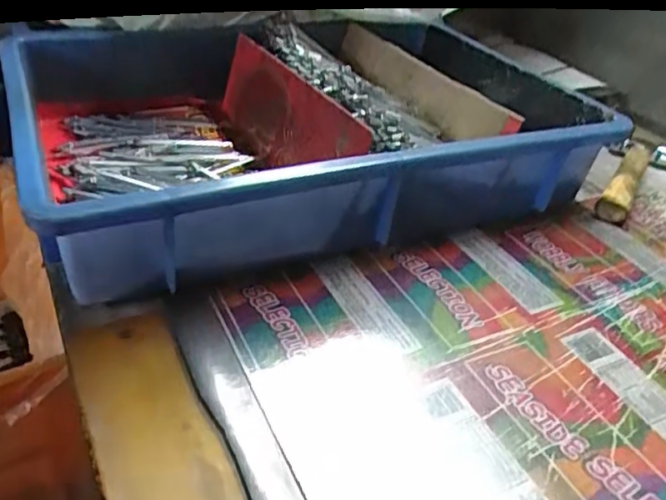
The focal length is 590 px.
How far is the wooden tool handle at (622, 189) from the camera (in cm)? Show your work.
Edges: (644, 145), (605, 221)
Actual span ≈ 7.6 cm
Apparent span = sqrt((644 - 605)^2 + (221 - 145)^2) = 85 px
Depth = focal length * actual span / apparent span = 590 * 7.6 / 85 = 52.8 cm
